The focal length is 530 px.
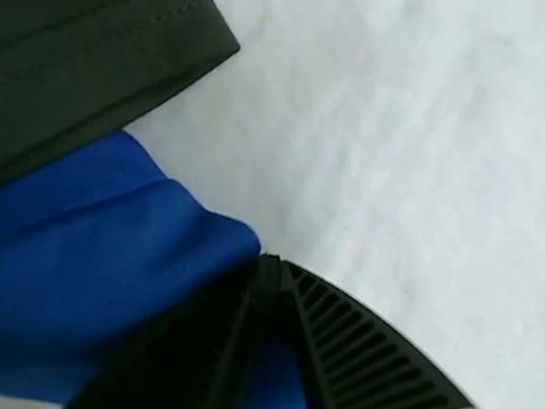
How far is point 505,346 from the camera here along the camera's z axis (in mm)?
131

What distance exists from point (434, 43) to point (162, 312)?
0.08 m

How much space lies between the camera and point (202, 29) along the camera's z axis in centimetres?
11.2

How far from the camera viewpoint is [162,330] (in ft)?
0.33

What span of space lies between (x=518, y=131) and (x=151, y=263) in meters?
0.09

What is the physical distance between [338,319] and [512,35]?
74mm

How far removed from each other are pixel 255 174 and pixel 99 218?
38 mm

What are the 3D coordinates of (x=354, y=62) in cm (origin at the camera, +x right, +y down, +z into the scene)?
(1.9, -3.2, 11.9)

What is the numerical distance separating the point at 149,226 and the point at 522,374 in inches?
3.87

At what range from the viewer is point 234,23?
4.69 inches

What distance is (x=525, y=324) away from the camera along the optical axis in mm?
130

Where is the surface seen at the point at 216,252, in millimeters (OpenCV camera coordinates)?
(-12, 10, 113)

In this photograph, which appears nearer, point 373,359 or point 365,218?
point 373,359

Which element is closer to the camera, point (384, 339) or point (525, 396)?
point (384, 339)

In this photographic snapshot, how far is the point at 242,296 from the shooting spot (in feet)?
0.36

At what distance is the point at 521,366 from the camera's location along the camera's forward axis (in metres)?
0.13

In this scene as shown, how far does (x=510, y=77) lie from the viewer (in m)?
0.12

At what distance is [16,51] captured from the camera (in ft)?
0.32

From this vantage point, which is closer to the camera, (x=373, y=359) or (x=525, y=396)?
(x=373, y=359)

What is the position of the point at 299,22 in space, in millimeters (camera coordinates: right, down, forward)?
(6, -41, 118)

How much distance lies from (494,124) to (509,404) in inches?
2.80
